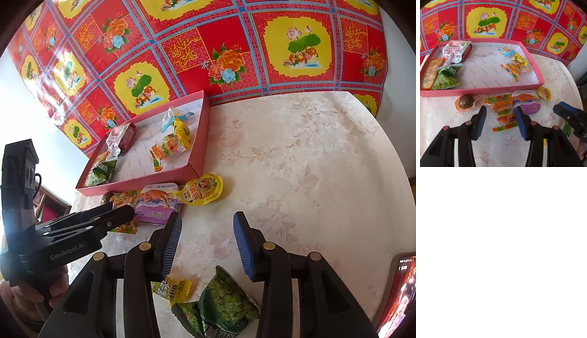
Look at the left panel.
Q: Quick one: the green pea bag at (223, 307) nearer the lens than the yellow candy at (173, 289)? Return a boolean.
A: True
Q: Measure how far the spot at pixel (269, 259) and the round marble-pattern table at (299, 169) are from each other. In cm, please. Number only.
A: 10.7
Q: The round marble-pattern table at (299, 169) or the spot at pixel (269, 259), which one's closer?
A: spot at pixel (269, 259)
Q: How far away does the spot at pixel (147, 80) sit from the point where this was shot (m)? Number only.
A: 0.240
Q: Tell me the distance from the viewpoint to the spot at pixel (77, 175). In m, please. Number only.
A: 0.600
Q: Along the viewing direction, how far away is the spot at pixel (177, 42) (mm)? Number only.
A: 181
